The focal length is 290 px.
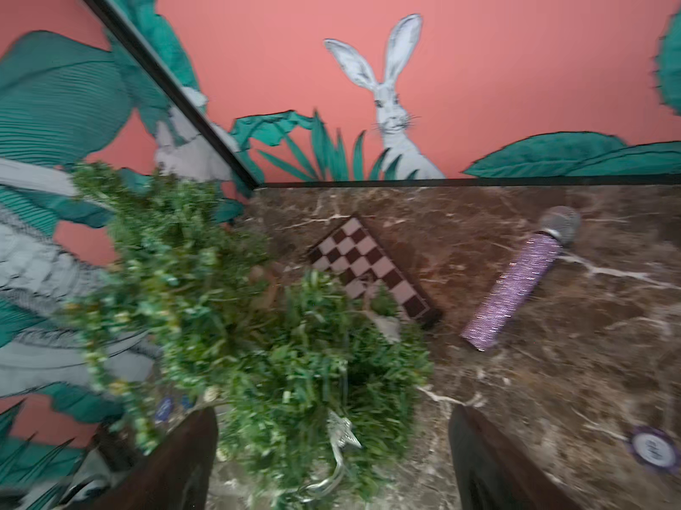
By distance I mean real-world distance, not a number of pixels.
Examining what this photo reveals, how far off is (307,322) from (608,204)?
50.9 cm

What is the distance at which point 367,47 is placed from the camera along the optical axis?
19.15 inches

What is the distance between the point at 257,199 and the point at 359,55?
507 millimetres

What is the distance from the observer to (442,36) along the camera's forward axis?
17.09 inches

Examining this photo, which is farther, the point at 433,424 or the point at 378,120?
the point at 378,120

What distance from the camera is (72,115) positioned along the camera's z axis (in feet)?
1.881

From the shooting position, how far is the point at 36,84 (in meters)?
0.526

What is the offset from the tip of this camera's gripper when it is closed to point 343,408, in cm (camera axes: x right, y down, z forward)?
(0.5, 5.0, 11.0)

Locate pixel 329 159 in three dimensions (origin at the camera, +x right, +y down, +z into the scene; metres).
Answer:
(-0.031, -0.228, 0.738)

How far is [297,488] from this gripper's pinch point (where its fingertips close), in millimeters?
142

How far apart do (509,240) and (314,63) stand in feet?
1.499

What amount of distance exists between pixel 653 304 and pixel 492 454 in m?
0.459

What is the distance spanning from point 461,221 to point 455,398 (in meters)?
0.290

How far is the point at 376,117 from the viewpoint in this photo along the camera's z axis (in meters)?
0.586

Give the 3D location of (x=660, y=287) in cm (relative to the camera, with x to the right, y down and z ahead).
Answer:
(40.3, 3.8, 37.8)

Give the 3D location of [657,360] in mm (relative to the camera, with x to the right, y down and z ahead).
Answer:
(366, 114, 345)

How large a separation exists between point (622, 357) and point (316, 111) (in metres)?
0.629

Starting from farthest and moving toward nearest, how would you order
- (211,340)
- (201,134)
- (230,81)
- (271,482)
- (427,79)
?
(201,134) > (230,81) > (427,79) > (271,482) > (211,340)

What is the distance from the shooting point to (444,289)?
49.0cm

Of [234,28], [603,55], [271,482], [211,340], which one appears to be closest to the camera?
[211,340]

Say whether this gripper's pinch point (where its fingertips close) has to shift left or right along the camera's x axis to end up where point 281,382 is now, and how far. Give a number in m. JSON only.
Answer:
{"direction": "left", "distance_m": 0.037}

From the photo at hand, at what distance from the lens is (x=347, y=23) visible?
467 mm

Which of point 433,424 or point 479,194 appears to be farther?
point 479,194

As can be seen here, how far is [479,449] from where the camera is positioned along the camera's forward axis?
80 millimetres

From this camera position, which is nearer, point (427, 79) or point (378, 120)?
point (427, 79)

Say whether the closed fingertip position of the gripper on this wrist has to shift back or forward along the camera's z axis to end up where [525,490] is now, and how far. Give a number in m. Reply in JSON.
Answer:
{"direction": "back", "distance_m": 0.031}

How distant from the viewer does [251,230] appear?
81.7 cm
